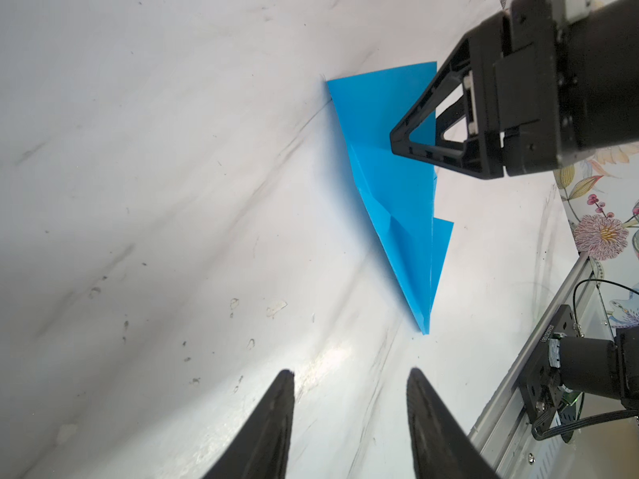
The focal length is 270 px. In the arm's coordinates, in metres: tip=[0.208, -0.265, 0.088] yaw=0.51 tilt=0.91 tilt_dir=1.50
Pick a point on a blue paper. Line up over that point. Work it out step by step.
Blue paper: pixel (407, 226)
Where the gripper would land: (270, 356)
Gap right in the picture ≈ 0.093 m
Gap up in the picture ≈ 0.082 m
Picture right, in the arm's axes = (cos(yaw), sin(yaw)) = (cos(0.51), sin(0.51)) = (0.873, 0.488)
Picture up, in the arm's axes = (-sin(yaw), cos(yaw)) = (-0.488, 0.873)
Move = gap right · picture right + gap up · picture up = 0.093 · (0.873, 0.488) + 0.082 · (-0.488, 0.873) = (0.041, 0.117) m
Goal = tip + move = (0.208, -0.265) + (0.041, 0.117) = (0.249, -0.148) m
Length of the move = √(0.041² + 0.117²) = 0.124 m
Lined up to begin with (within 0.02 m)? 0.124 ≥ 0.02, so no
